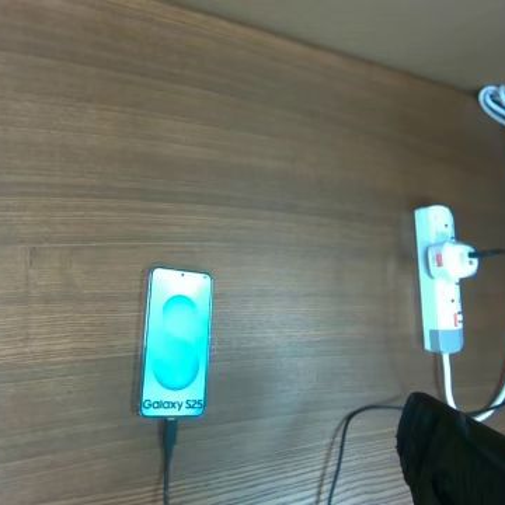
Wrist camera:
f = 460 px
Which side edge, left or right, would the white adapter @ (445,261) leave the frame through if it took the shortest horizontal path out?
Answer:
right
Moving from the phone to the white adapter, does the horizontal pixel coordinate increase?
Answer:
yes
